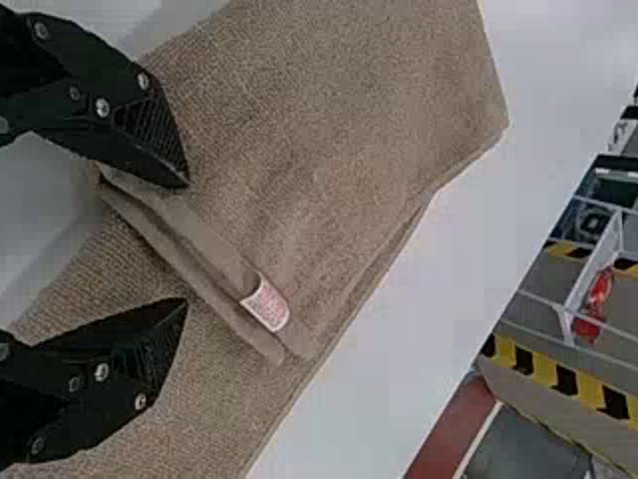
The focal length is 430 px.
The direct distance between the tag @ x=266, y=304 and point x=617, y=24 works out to 53.1 centimetres.
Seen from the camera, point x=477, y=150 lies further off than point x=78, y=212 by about 13.1 centimetres.
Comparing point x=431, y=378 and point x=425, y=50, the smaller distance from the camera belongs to point x=425, y=50.
